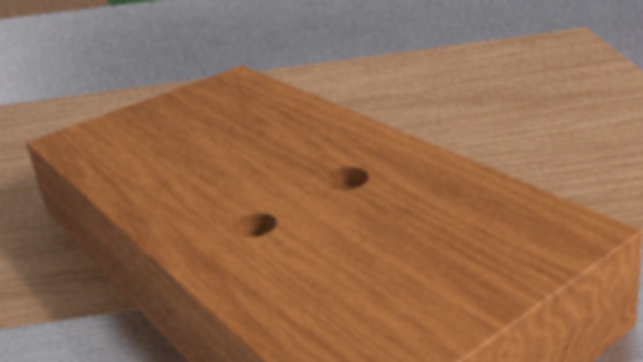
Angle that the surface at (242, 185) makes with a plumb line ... 90°
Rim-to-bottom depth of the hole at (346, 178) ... 0.7 cm
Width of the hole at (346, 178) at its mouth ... 1.5 cm
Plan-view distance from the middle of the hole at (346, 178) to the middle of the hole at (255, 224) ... 3.7 cm
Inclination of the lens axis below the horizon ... 29°
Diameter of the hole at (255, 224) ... 1.3 cm
